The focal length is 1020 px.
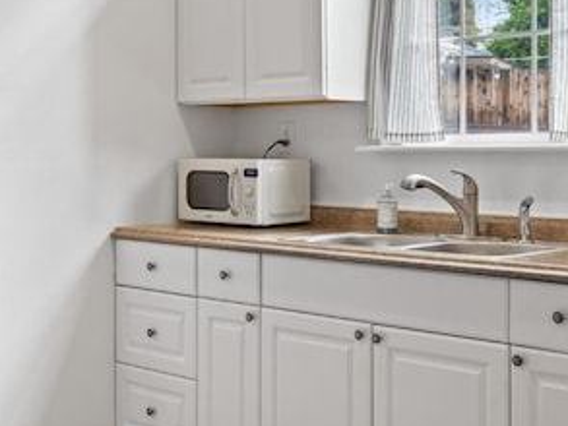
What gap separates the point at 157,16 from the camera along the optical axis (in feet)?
13.0

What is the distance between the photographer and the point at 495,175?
344 cm

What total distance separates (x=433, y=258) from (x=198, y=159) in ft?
4.49

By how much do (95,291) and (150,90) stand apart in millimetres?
801

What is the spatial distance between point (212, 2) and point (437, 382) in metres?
1.79

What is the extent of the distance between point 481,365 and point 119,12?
6.44 ft

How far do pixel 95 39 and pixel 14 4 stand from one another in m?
0.36

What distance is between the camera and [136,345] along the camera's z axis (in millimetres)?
3757

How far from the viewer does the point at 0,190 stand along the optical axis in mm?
3485

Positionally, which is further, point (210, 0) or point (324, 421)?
point (210, 0)

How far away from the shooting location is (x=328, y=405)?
3092mm

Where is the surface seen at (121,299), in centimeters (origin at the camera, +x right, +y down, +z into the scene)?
(-61, 32, 382)

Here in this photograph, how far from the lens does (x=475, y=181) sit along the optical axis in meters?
3.49

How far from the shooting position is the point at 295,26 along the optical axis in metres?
3.61

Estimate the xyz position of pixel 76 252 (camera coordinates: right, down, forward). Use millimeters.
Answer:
(-754, 144, 3716)

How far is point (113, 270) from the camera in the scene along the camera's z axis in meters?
3.85

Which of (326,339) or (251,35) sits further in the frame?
(251,35)

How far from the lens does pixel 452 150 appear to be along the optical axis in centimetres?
352

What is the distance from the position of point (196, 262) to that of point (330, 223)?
2.12ft

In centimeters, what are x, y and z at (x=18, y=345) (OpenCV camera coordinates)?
(-93, 46, 358)
